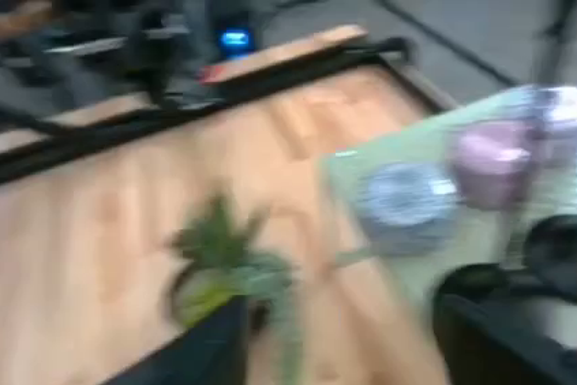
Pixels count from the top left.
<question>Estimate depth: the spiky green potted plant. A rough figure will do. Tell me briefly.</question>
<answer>39 cm.</answer>
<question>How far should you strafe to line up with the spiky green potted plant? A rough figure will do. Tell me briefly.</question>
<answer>Best guess: 8 cm to the left.</answer>
